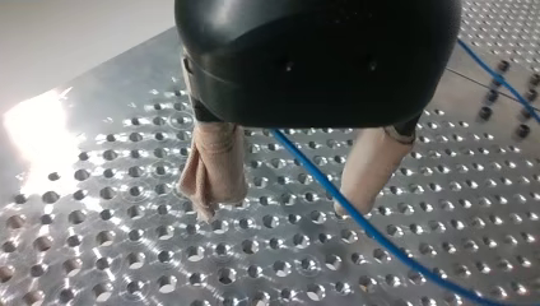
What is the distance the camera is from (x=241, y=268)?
19.6cm

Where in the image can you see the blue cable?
(383, 241)

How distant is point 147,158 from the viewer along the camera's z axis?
23.4 cm

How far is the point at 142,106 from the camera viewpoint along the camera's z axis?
0.263m

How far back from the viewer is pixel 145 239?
19.9cm

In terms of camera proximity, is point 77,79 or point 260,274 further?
point 77,79

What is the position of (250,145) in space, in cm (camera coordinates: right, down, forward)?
(-1.6, -1.3, 25.4)

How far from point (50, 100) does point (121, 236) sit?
11.8 cm

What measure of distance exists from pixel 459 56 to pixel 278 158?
23.5cm

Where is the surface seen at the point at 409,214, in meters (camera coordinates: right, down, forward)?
(0.082, 0.030, 0.235)

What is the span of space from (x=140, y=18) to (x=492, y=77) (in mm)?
318

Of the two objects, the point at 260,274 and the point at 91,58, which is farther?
the point at 91,58

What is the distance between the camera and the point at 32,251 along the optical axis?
18.6 cm

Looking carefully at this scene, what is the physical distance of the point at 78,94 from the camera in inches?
10.27

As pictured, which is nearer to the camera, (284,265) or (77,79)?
(284,265)

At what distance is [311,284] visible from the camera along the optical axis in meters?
0.195

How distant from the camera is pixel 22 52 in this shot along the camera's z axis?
281 millimetres

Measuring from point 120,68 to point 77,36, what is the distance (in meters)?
0.054
